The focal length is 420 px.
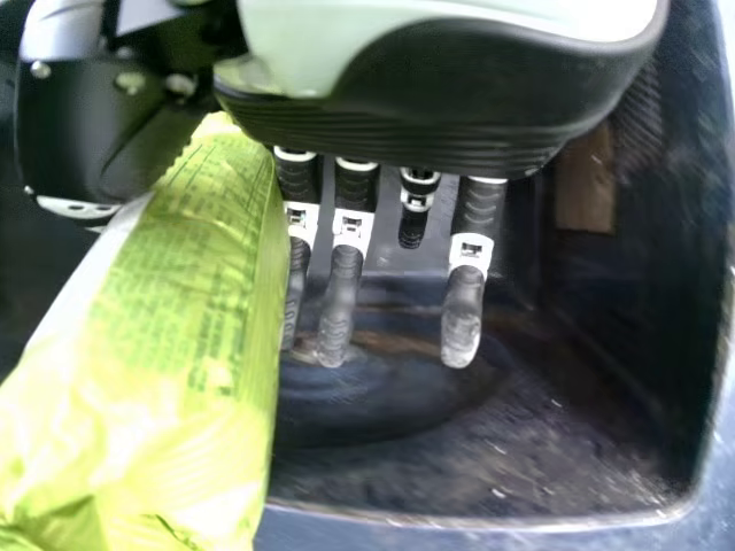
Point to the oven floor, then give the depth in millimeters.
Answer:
(551, 471), 117 millimeters

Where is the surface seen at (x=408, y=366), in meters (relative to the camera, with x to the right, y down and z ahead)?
(0.014, 0.072, 0.248)

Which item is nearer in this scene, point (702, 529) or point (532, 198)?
point (702, 529)

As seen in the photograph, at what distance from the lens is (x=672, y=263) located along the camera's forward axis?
0.391 feet

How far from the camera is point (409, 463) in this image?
0.424 ft

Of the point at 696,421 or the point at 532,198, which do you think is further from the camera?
the point at 532,198

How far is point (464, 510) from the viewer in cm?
10.2

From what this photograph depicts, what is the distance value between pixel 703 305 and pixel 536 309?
0.226m

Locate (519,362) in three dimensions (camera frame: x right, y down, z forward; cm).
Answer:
(7.6, 6.4, 22.3)

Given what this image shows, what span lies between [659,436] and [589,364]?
8.5 cm

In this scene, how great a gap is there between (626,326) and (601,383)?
1.31 inches

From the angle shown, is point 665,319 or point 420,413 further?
point 420,413

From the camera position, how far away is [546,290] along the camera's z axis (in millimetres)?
309

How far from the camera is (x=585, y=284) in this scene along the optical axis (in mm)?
217

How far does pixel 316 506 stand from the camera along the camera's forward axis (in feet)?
0.344

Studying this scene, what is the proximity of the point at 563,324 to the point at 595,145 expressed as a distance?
119 millimetres

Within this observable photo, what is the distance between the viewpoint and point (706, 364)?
0.304ft

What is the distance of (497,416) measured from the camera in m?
0.160
